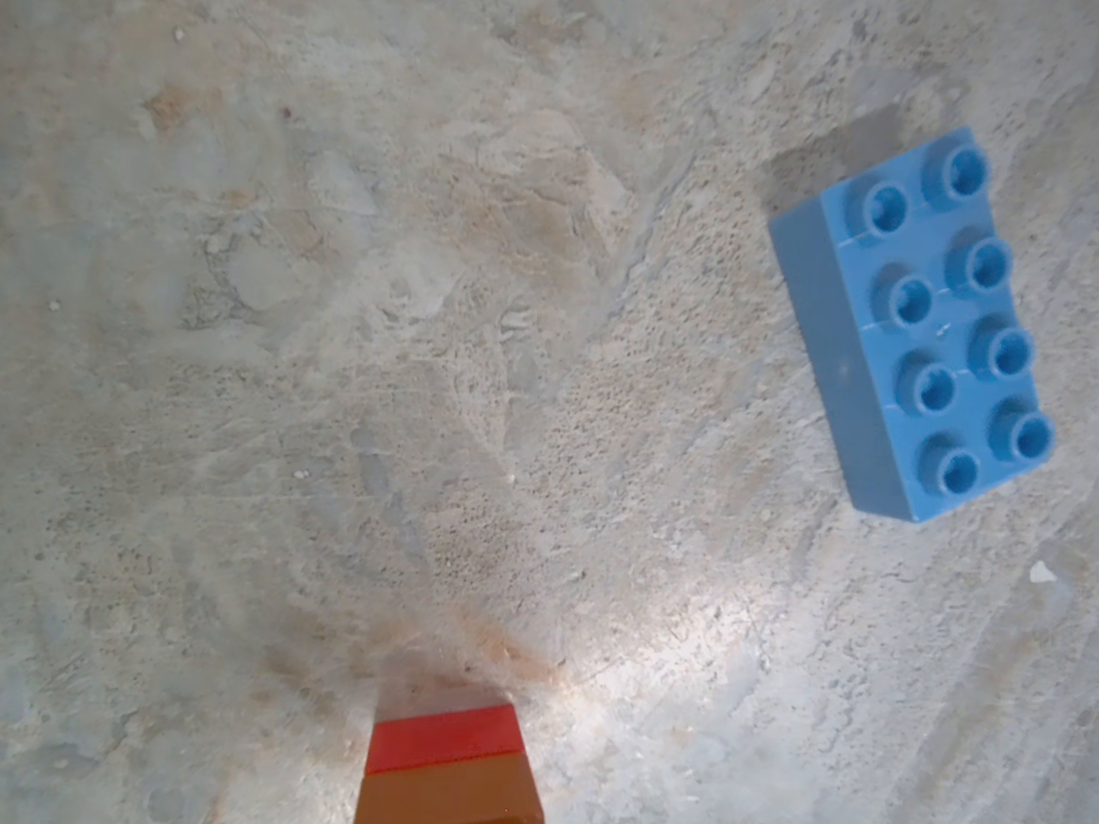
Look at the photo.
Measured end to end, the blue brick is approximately 5.9 cm.
